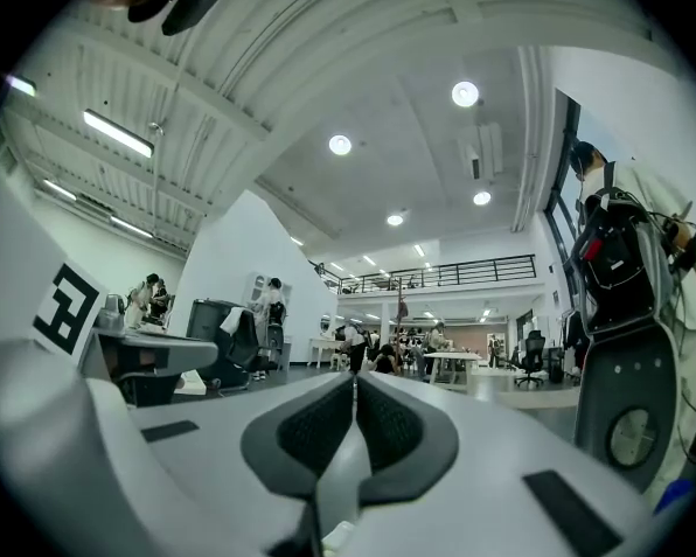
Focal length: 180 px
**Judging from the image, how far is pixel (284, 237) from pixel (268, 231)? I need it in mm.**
494 mm

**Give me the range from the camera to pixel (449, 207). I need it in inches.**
209.6 in

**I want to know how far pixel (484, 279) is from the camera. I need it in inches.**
195.5 in

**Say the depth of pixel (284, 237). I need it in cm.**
415.8 cm

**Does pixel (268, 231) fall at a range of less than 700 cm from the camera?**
Yes

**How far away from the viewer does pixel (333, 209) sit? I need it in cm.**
688.0 cm

